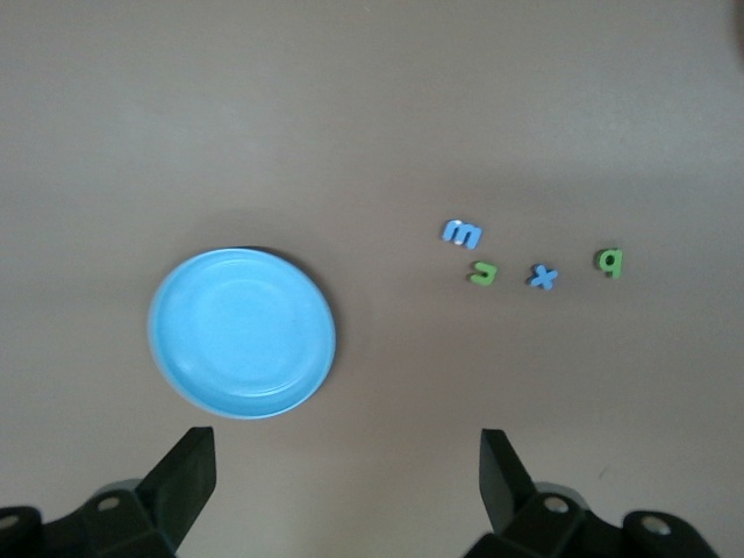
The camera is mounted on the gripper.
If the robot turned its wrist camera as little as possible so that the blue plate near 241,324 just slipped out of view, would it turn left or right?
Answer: Right.
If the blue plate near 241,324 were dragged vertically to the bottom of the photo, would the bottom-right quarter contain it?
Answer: No.
